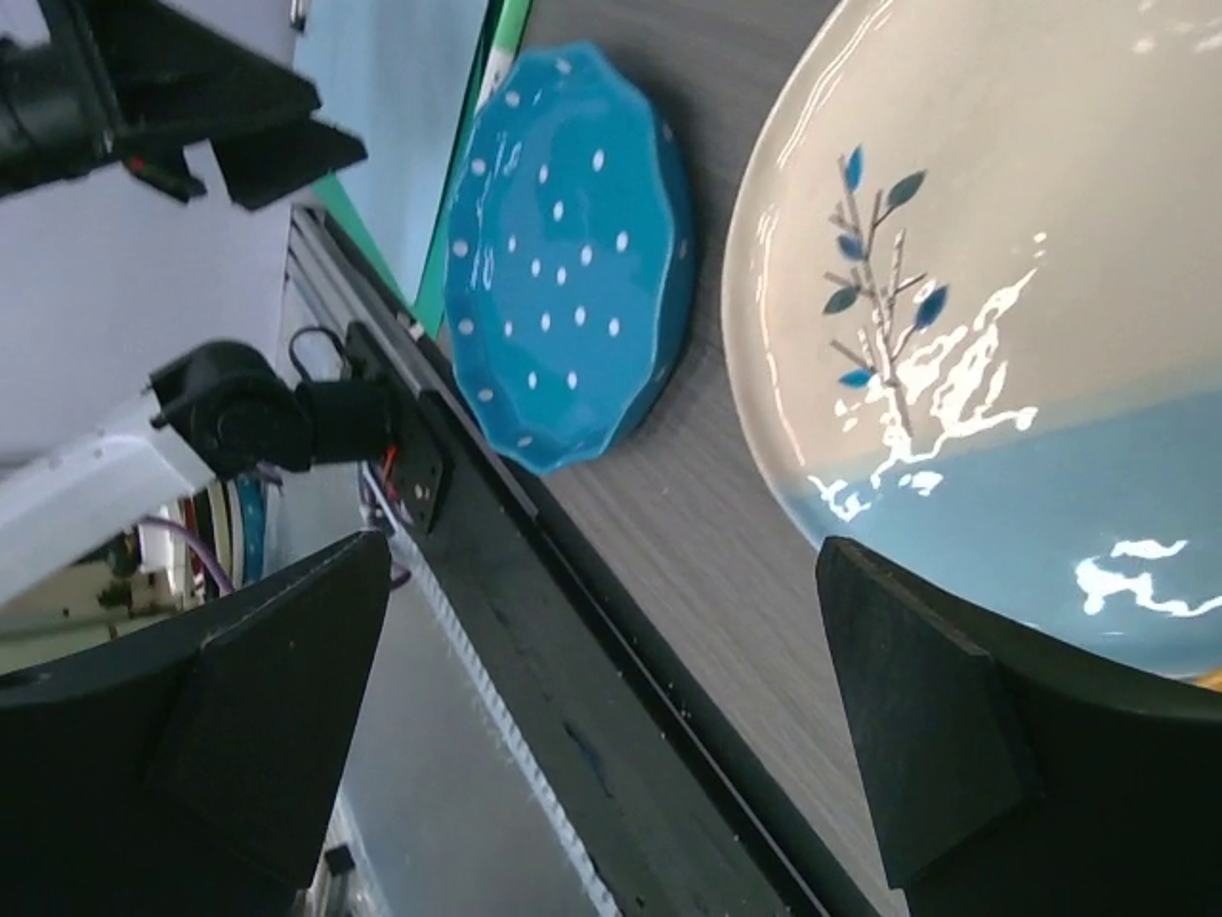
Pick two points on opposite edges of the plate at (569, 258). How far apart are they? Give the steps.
Physical size ≈ 18.1 cm
Edge pixels: (552, 50), (584, 460)
Size in pixels = sqrt((584 - 552)^2 + (460 - 50)^2) = 411 px
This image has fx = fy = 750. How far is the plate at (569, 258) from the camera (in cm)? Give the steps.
Depth = focal length * physical size / size in pixels = 750 * 18.1 / 411 = 33.0 cm
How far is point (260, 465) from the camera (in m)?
0.482
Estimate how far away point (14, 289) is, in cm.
63.9
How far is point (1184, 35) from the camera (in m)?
0.168
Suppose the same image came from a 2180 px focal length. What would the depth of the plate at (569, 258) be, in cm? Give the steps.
Depth = focal length * physical size / size in pixels = 2180 * 18.1 / 411 = 96.0 cm
